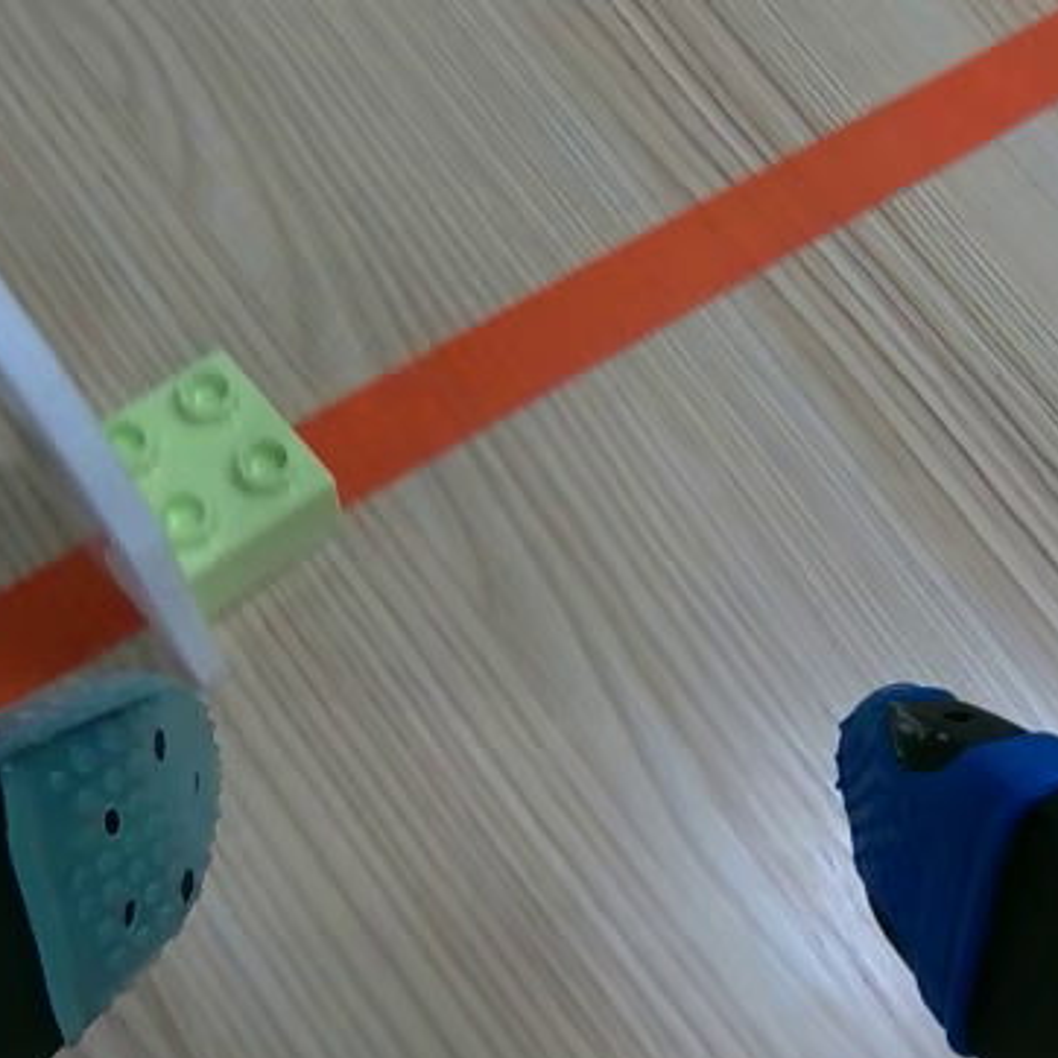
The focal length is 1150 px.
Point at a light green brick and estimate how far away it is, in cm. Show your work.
Position in the image: (244, 498)
Edge pixels: (162, 386), (282, 566)
Size in pixels = √((282 − 162)² + (566 − 386)²) = 216 px
Physical size ≈ 3.6 cm
Distance = focal length × physical size / size in pixels = 1150 × 3.6 / 216 = 19.2 cm
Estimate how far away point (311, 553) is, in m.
0.209
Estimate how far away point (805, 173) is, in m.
0.242
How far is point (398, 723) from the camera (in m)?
0.203
